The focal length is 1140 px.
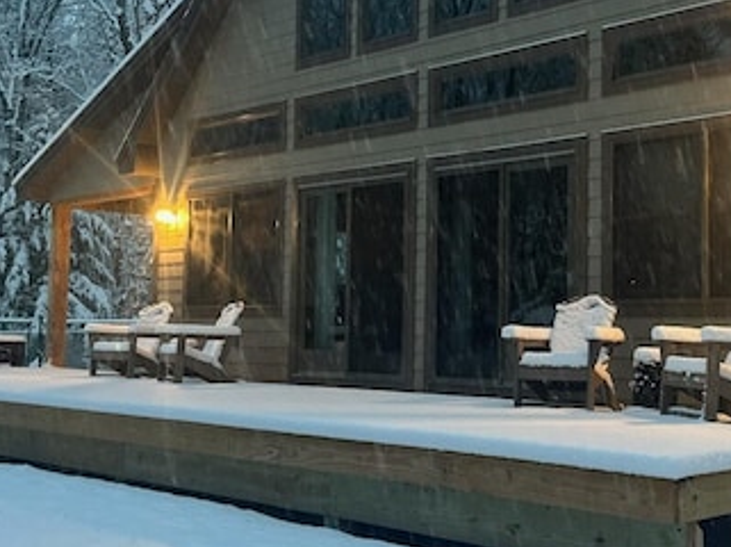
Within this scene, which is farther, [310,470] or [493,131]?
[493,131]

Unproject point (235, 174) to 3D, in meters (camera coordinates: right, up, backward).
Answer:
(-1.25, 0.97, -11.21)

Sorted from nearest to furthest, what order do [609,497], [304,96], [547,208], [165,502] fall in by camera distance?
[609,497] < [165,502] < [547,208] < [304,96]

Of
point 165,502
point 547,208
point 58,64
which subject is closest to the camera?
point 165,502

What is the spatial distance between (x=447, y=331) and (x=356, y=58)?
2.66 metres

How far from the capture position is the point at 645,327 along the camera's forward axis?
24.7 feet

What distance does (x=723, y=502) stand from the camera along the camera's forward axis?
15.0ft

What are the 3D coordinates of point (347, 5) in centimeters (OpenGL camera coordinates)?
(-16, 241, -1023)

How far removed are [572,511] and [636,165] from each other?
3.50 meters

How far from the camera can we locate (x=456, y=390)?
28.8 feet

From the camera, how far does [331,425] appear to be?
5.98 meters

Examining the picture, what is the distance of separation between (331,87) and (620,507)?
21.1 feet

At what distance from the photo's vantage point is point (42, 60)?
21.3m

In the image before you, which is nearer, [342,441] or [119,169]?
[342,441]

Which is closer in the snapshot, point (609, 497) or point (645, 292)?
point (609, 497)

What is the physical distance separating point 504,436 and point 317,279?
537cm

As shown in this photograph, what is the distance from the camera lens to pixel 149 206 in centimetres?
1351

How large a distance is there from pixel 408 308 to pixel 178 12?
392 centimetres

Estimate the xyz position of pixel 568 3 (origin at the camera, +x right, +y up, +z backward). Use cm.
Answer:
(148, 198, -818)

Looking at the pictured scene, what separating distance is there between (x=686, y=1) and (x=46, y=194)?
829 cm

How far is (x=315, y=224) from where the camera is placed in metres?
10.4

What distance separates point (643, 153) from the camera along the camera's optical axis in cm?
762

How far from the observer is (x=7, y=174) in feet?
65.3
